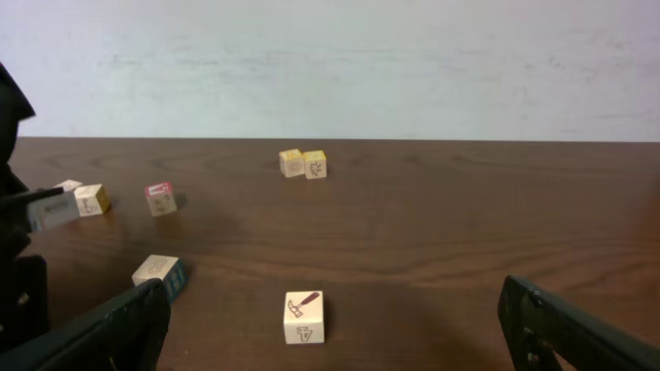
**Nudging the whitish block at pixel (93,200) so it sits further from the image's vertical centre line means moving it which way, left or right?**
left

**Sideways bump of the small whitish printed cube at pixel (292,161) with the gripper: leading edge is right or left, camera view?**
left

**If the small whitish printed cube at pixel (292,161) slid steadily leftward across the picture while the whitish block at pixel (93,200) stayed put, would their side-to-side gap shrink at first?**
yes

